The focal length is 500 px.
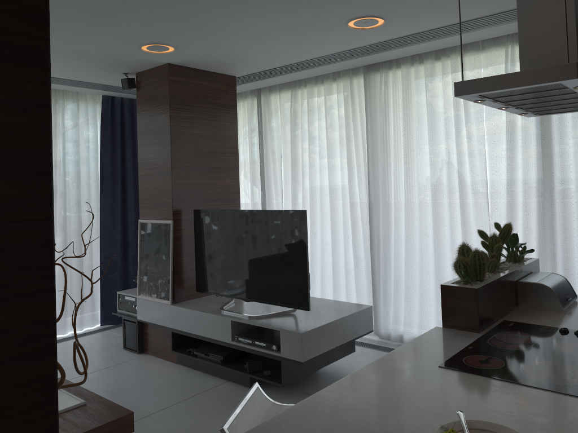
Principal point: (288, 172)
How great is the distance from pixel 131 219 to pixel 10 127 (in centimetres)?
578

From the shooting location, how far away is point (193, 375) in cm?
391

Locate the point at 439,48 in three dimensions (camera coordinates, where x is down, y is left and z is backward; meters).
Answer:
(-1.02, -1.25, -4.12)

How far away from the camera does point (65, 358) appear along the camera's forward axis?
14.6 ft

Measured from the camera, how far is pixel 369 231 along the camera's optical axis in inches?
184

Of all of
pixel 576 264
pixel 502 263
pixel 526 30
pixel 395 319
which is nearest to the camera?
pixel 526 30

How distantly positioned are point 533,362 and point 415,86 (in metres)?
2.89

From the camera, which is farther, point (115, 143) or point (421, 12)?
point (115, 143)

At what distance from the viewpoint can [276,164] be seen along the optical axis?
550cm

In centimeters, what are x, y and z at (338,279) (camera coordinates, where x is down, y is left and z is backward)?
(106, -49, -493)

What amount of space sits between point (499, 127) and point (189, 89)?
2617mm

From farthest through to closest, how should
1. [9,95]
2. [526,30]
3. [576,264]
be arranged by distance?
[576,264], [526,30], [9,95]

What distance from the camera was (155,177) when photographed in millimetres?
4384

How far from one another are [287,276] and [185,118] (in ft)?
5.61

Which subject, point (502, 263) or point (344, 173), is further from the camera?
point (344, 173)

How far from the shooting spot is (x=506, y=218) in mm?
3901

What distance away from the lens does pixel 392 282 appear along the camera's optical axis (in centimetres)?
455

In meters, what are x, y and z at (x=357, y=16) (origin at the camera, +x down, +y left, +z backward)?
(-1.02, -0.44, -3.25)

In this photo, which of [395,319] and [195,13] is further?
[395,319]

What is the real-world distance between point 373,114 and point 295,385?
2439 mm

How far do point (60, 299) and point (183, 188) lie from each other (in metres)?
2.04

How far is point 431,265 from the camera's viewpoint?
14.2 feet

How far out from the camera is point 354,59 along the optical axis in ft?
14.3
